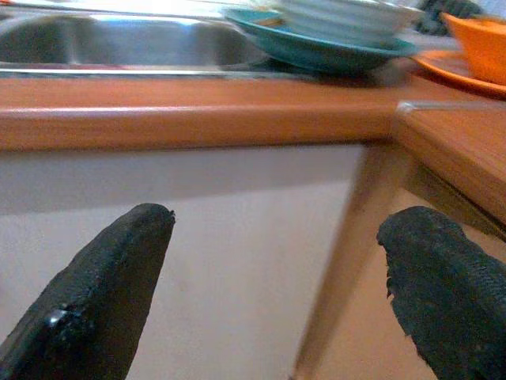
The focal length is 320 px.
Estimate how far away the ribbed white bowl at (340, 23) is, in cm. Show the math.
True size ≈ 12.4 cm
Edge pixels: (287, 23), (408, 23)
Size in the image = 408 - 287 = 121 px
Depth = focal length * true size / size in the image = 320 * 12.4 / 121 = 32.8 cm
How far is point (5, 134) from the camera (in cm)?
21.8
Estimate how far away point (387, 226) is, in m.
0.100
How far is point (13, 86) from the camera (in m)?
0.235
